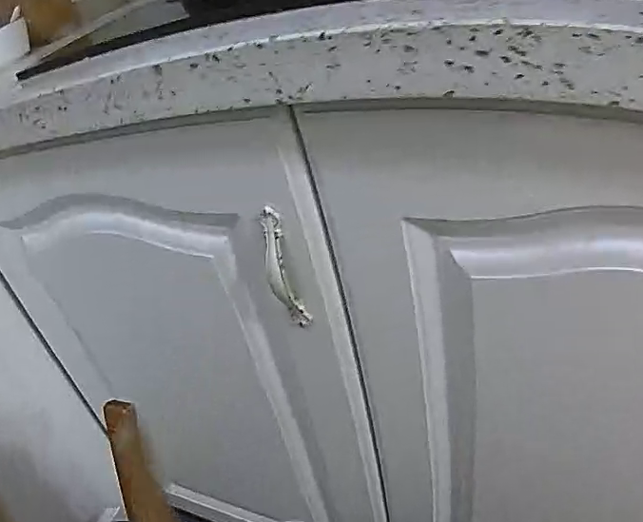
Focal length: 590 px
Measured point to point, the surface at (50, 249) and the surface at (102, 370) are 200 millimetres apart.
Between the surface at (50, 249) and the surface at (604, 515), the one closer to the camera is the surface at (604, 515).
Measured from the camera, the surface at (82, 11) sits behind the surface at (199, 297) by 369 millimetres.
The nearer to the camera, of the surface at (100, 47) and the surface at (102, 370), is the surface at (100, 47).
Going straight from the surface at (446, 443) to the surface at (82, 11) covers 869 millimetres.
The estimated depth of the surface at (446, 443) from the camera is 494 millimetres.
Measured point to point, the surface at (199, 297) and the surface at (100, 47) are 240 millimetres apart.
